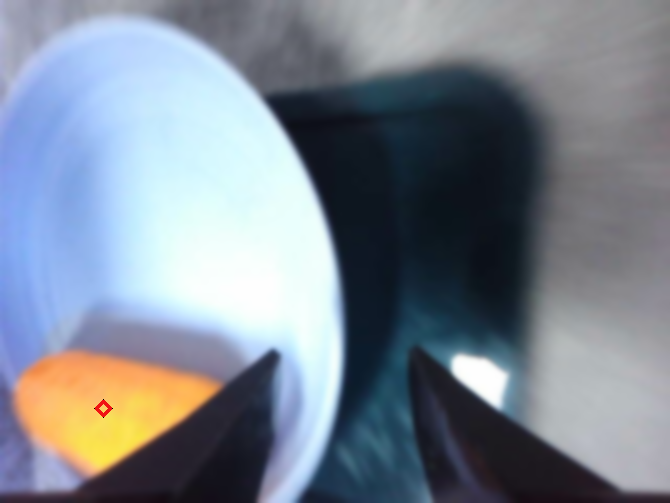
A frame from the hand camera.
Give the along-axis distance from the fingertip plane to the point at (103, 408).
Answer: ~0.042 meters.
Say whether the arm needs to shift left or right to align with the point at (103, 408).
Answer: Left.
